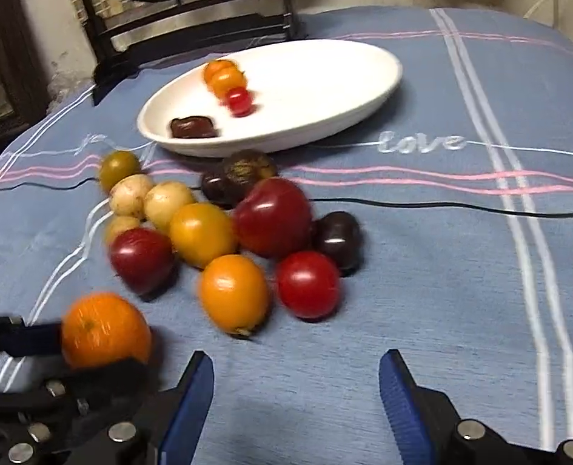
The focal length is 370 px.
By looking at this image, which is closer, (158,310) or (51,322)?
(51,322)

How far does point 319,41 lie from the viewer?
1.355ft

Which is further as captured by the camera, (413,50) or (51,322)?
(413,50)

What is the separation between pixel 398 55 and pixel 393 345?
0.367 meters

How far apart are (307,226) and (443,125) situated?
173 mm

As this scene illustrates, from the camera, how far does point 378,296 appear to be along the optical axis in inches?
7.07

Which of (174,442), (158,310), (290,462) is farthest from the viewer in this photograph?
(158,310)

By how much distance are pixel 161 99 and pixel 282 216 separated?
0.284 m

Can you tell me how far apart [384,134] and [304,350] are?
18.8 cm

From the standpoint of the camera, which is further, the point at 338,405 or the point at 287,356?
the point at 287,356

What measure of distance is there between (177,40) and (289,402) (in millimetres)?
587

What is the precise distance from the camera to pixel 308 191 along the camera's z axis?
251 mm

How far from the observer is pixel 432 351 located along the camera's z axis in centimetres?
15.1

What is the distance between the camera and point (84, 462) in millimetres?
59

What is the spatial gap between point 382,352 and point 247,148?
6.74 inches

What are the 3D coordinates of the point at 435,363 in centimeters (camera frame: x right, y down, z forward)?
(6.5, 5.6, 14.6)

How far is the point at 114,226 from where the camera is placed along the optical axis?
0.786 feet

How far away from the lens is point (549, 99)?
0.904 feet

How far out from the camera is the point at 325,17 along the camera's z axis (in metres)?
0.587

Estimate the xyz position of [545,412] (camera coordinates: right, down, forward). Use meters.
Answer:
(0.107, 0.072, 0.113)

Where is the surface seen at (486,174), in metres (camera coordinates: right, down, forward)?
(0.132, -0.041, 0.221)

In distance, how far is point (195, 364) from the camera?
0.353ft

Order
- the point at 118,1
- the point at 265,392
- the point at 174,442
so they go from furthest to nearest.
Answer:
the point at 118,1, the point at 265,392, the point at 174,442
